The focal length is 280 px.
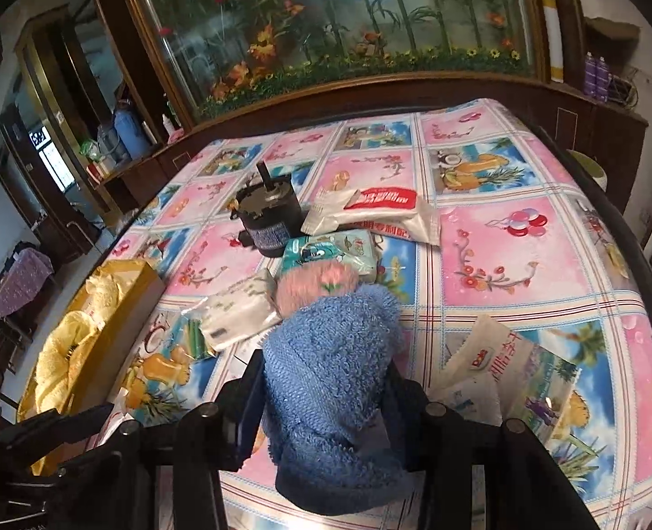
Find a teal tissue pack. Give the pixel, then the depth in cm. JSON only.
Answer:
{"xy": [328, 249], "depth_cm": 22.9}

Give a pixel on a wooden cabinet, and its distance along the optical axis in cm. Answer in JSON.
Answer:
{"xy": [370, 94], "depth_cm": 100.2}

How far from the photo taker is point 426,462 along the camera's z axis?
5.8cm

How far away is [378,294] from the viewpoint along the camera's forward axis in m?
0.12

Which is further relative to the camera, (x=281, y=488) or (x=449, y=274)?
(x=449, y=274)

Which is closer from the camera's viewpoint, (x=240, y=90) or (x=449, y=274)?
(x=449, y=274)

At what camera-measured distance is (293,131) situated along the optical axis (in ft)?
1.83

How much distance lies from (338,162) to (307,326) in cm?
33.1

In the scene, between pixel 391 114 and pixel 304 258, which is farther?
pixel 391 114

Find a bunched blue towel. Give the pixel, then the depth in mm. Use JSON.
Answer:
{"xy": [328, 385], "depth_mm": 91}

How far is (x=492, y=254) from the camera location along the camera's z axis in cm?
20.3

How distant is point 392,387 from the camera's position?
0.293 feet

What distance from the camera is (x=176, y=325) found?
0.798 ft

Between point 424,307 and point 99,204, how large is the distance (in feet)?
8.32

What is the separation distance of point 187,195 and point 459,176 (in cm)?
44.8

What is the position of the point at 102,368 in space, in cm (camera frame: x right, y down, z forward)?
(-22.2, 9.8, 19.6)

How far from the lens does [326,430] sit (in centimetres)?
8.2

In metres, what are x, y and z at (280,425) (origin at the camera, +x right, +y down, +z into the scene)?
(-0.017, 0.058, 0.089)

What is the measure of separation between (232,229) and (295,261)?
0.14 m

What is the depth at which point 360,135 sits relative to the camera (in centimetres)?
44.6

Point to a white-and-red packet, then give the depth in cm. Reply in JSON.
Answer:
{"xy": [380, 207], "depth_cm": 22.4}
